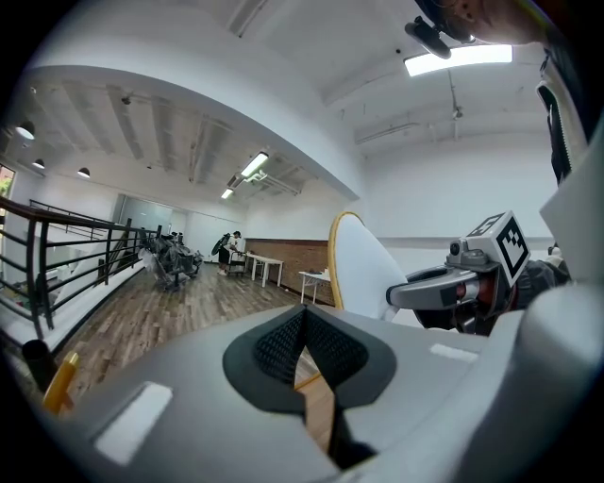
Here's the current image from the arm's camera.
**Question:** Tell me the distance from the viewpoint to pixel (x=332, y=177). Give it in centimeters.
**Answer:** 180.5 centimeters

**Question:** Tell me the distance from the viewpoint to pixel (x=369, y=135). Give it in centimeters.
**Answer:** 198.7 centimeters

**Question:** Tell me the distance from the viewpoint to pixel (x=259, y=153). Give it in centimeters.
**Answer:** 247.9 centimeters

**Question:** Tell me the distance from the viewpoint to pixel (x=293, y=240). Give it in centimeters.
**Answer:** 385.9 centimeters

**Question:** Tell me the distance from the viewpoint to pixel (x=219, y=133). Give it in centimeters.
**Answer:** 246.5 centimeters

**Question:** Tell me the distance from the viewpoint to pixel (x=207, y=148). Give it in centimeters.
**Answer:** 293.4 centimeters

